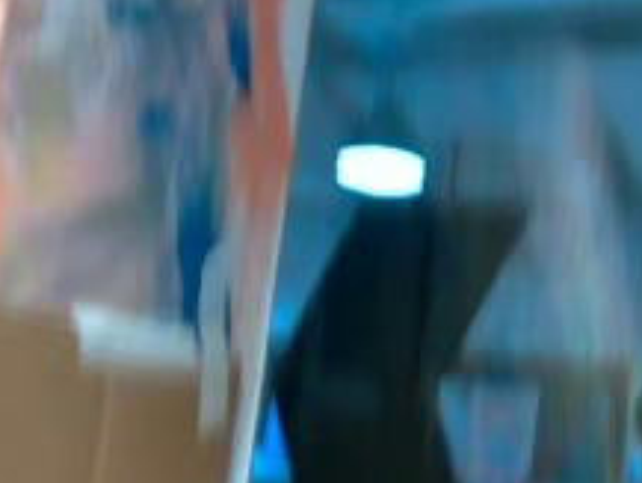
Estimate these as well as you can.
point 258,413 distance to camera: 110.4 cm.
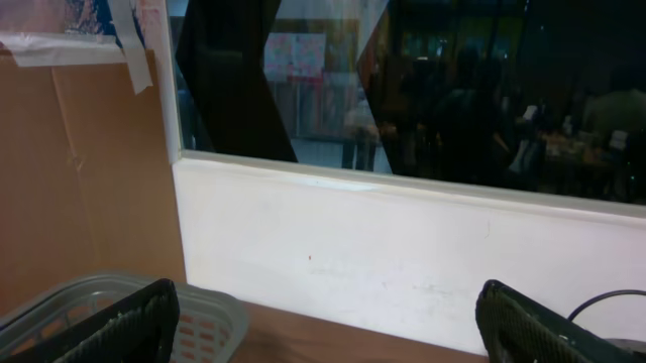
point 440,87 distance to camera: 61.0 cm.
